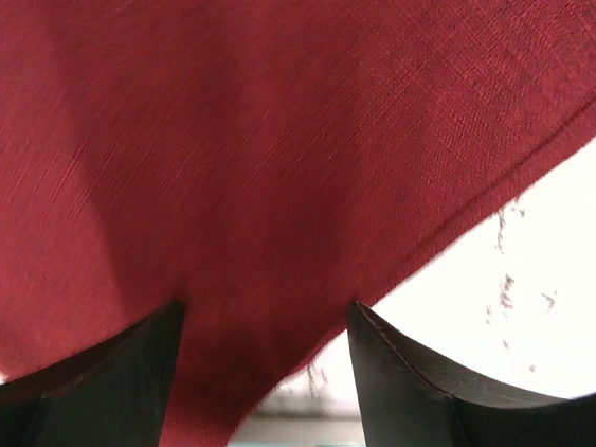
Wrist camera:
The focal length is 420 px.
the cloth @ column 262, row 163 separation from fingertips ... 0.054 metres.
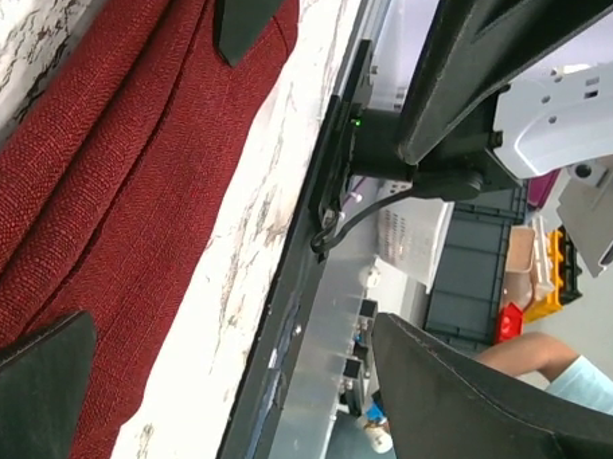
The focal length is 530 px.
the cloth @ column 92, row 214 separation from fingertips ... 0.047 metres.
